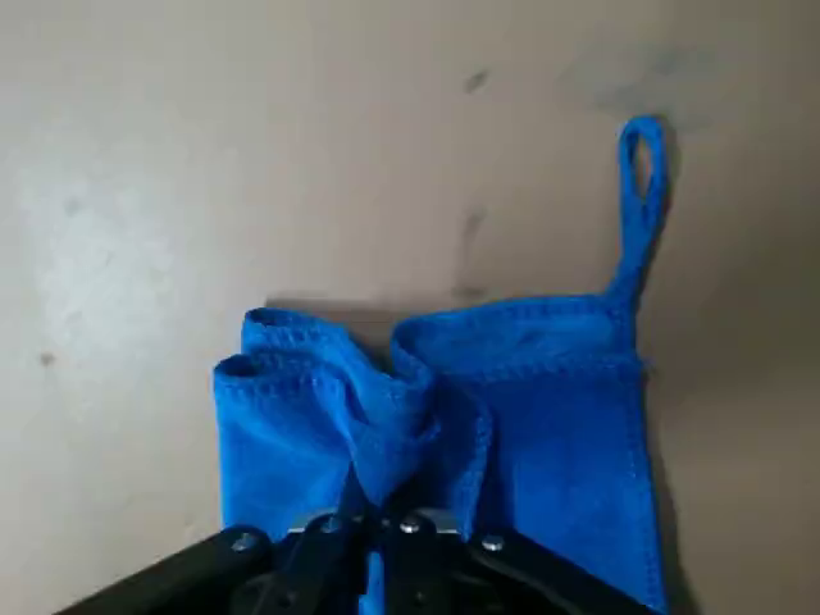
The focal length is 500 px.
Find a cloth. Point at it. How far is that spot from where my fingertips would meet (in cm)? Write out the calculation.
Where the fingertips would meet: at (384, 483), depth ≈ 15.6 cm
Cloth: at (508, 404), depth ≈ 14.5 cm
Forward = object depth - fingertip depth = 14.5 - 15.6 = -1.1 cm
Right of the fingertips ≈ 3.7 cm
Down from the fingertips ≈ -2.7 cm
Straight-line distance = √(forward² + right² + down²) = √((-1.1)² + 3.7² + (-2.7)²) = 4.7 cm
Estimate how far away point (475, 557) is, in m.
0.10
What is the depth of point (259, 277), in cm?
14.7
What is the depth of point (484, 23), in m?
0.12
